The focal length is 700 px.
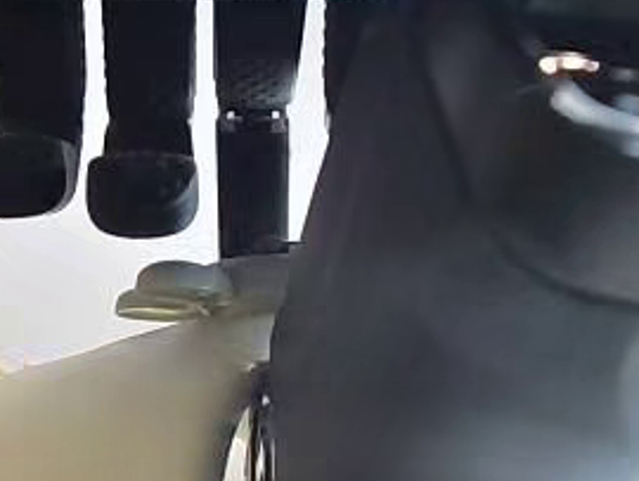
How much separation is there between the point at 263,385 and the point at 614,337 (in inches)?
1.68

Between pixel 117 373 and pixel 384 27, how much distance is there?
0.06 meters

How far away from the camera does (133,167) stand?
0.13m

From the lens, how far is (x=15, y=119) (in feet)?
0.39

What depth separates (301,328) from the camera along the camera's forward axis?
6.3 centimetres

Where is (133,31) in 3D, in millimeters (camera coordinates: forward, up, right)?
(116, 36, -32)

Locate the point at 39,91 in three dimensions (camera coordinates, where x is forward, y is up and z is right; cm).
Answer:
(11.7, 2.6, -4.9)

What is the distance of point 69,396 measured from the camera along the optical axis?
92 mm

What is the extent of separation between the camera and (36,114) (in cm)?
11.9

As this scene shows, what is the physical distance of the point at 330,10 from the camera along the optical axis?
97 millimetres

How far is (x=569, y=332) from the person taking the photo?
50mm

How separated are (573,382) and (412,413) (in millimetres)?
12

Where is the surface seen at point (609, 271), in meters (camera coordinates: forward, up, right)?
(0.047, -0.002, 0.017)

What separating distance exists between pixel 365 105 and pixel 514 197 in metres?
0.01

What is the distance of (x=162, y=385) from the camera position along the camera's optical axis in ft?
0.29

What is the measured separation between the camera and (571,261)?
47mm

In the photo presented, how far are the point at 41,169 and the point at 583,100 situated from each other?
0.10 m
